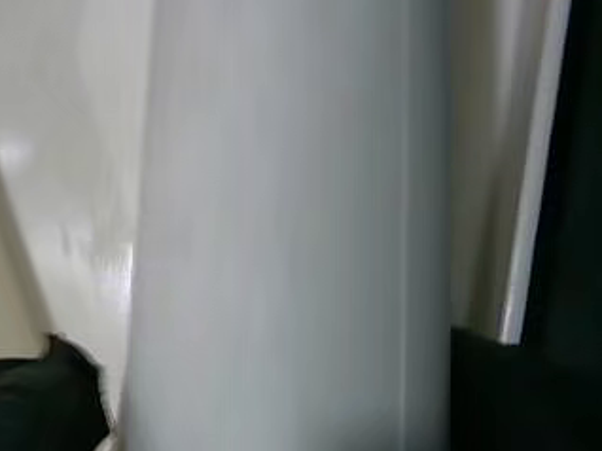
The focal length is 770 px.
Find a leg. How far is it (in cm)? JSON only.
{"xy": [284, 323], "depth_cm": 7.7}
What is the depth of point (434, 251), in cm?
8.5
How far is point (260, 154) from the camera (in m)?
0.08
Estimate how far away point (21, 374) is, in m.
0.09
